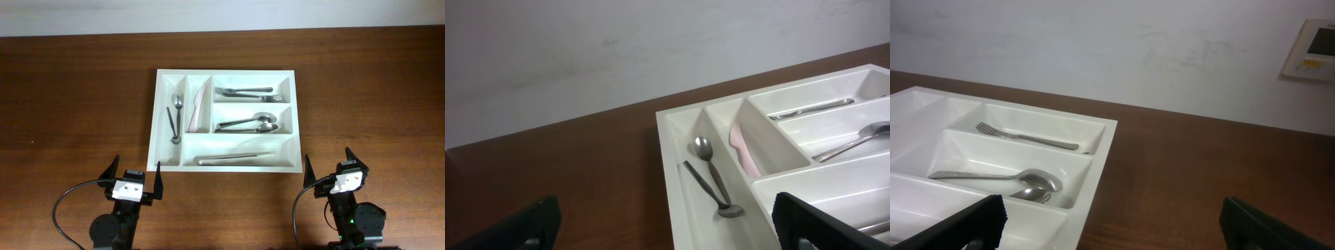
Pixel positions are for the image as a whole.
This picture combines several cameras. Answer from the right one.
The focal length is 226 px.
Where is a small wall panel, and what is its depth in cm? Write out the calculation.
Position in the image: (1314, 48)
Endpoints: (1308, 78), (1315, 19)
Size in pixels = sqrt((1315 - 1308)^2 + (78 - 19)^2) = 59 px
Real size: about 12.8 cm
Distance from the camera = focal length * real size / size in pixels = 226 * 12.8 / 59 = 49.0 cm
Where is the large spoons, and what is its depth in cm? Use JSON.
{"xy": [1041, 178], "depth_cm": 33.1}
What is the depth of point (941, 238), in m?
0.062
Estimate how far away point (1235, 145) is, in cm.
49.5
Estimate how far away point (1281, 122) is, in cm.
59.8
